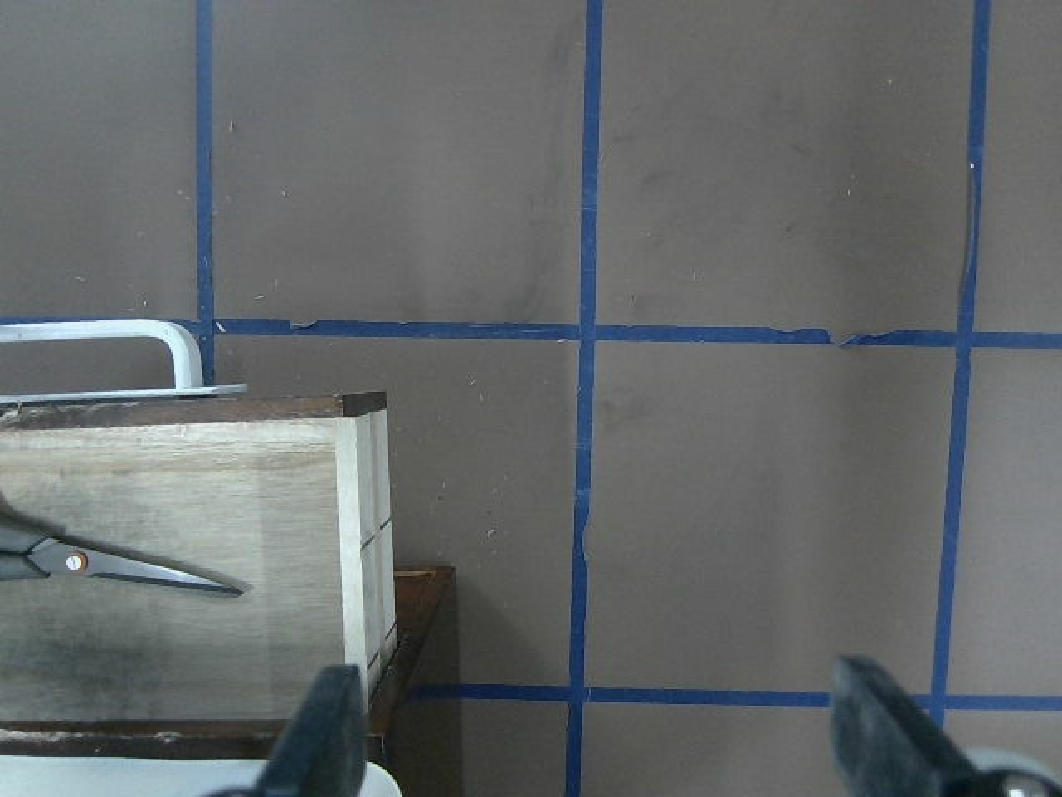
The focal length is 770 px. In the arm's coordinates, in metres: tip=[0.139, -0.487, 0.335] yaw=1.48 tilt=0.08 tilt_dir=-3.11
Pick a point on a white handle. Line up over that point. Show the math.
White handle: pixel (171, 332)
Where the gripper would land: (564, 478)
Error right in the picture: about -0.244 m
Error up in the picture: about 0.099 m
Picture right, in the arm's axes = (cos(yaw), sin(yaw)) = (cos(1.48), sin(1.48)) = (0.091, 0.996)
Picture up, in the arm's axes = (-sin(yaw), cos(yaw)) = (-0.996, 0.091)
Move = error right * picture right + error up * picture up = -0.244 * (0.091, 0.996) + 0.099 * (-0.996, 0.091) = (-0.121, -0.234) m
Goal = tip + move = (0.139, -0.487) + (-0.121, -0.234) = (0.018, -0.721) m
Distance to move = sqrt((-0.121)^2 + (-0.234)^2) = 0.263 m
Already lined up (within 0.02 m)? 0.263 >= 0.02, so no
